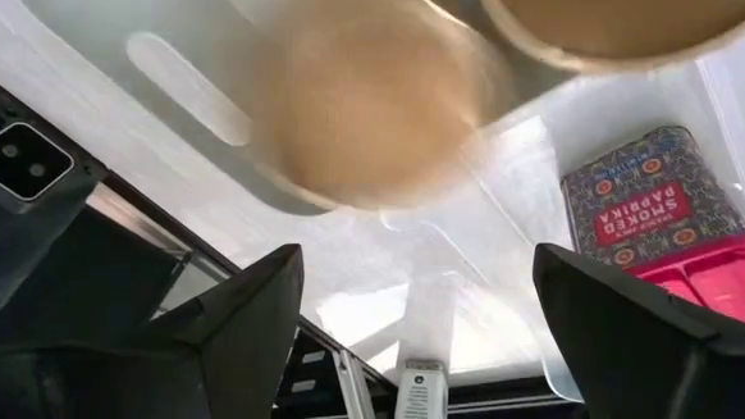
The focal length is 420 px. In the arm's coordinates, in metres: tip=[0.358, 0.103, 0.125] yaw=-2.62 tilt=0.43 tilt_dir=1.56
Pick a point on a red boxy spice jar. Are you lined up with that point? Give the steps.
Red boxy spice jar: at (656, 221)
Going straight down, the gripper lands at: (464, 58)
Error right in the picture ≈ 0.088 m
Error up in the picture ≈ -0.037 m
Picture right, in the arm's axes = (cos(yaw), sin(yaw)) = (cos(-2.62), sin(-2.62)) = (-0.867, -0.498)
Picture up, in the arm's axes = (-sin(yaw), cos(yaw)) = (0.498, -0.867)
Move = error right · picture right + error up · picture up = 0.088 · (-0.867, -0.498) + (-0.037) · (0.498, -0.867) = (-0.095, -0.012) m
Goal = tip + move = (0.358, 0.103) + (-0.095, -0.012) = (0.263, 0.091) m
Distance to move = √((-0.095)² + (-0.012)²) = 0.096 m
Lined up (within 0.02 m)? 0.096 ≥ 0.02, so no
